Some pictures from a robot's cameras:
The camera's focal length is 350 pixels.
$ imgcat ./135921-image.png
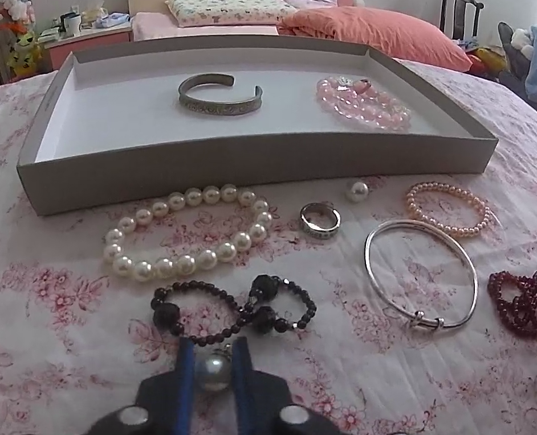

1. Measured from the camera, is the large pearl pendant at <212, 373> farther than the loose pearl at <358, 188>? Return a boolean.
false
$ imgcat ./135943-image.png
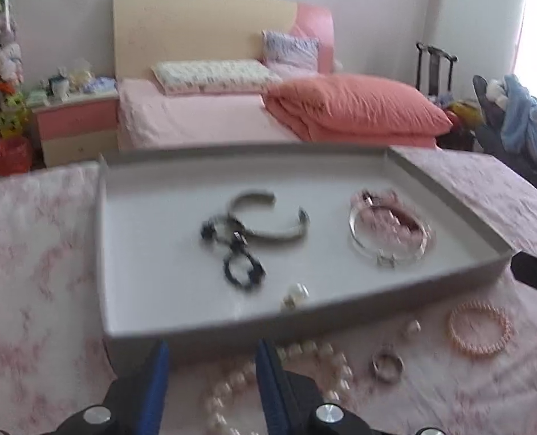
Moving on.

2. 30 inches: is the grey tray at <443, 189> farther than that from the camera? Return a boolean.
false
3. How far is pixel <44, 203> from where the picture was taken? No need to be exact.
approx. 11 inches
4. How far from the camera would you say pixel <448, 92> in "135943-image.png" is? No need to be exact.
approx. 99 inches
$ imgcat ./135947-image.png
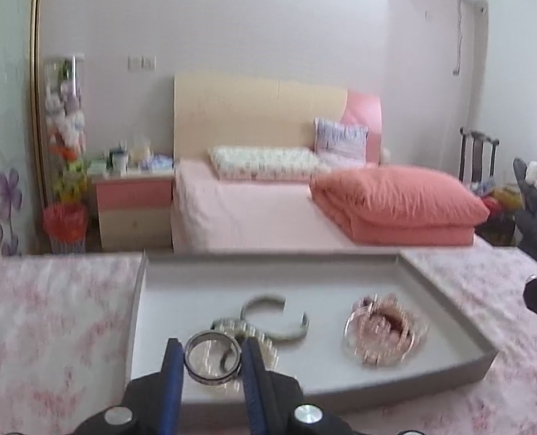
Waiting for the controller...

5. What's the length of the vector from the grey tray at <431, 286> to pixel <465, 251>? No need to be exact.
approx. 11 inches
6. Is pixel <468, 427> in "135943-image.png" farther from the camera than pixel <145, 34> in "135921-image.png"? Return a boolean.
false
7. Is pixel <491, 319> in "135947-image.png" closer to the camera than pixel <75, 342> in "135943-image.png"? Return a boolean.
false
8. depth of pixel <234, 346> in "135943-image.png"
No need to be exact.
approx. 7 inches
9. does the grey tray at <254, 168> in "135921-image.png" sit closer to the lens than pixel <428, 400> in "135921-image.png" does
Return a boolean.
false
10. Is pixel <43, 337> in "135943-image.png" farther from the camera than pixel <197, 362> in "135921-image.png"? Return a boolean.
true
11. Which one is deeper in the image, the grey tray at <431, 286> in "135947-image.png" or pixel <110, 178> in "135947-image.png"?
pixel <110, 178> in "135947-image.png"
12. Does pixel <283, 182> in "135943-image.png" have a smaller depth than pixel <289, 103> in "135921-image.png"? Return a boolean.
false
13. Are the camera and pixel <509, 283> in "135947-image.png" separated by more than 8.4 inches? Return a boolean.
true
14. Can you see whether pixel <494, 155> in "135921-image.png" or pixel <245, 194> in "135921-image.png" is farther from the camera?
pixel <494, 155> in "135921-image.png"
